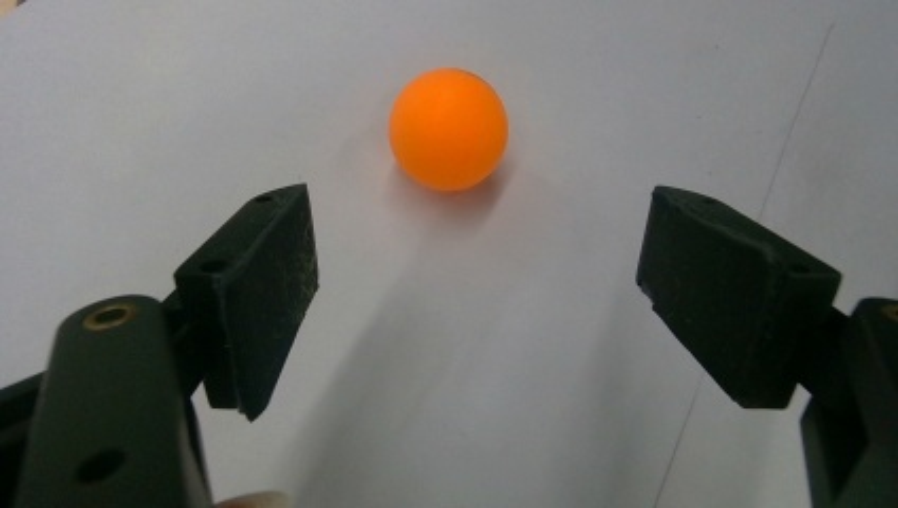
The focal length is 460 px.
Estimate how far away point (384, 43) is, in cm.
19.7
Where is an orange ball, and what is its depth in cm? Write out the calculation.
Location: (447, 119)
Edges: (449, 68), (449, 189)
Apparent span = 189 - 68 = 121 px
Actual span ≈ 3.7 cm
Depth = focal length × actual span / apparent span = 460 × 3.7 / 121 = 14.1 cm
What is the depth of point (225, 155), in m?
0.17
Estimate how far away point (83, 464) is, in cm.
4.7
